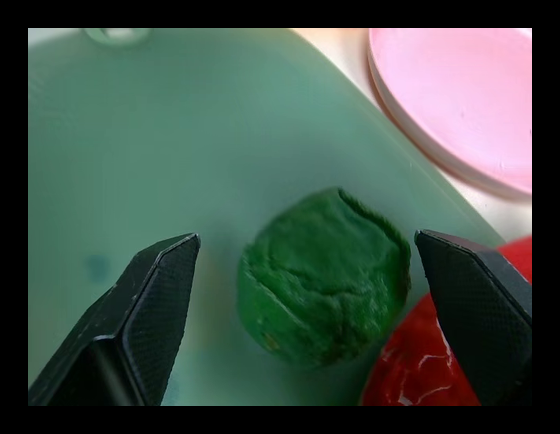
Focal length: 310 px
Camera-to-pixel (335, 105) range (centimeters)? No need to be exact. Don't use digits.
Nineteen centimetres
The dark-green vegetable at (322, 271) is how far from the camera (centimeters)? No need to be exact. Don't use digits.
Nine centimetres
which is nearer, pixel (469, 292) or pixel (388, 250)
Pixel (469, 292)
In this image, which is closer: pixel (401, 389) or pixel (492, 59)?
Pixel (401, 389)
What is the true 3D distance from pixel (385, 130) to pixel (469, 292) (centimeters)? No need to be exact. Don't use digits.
Fourteen centimetres
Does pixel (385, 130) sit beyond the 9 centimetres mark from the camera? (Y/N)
Y
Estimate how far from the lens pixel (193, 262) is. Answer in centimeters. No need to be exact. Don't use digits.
Ten centimetres
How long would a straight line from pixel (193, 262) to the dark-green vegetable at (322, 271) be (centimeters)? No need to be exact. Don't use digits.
Four centimetres
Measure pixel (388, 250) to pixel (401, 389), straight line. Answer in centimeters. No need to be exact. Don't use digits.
Four centimetres
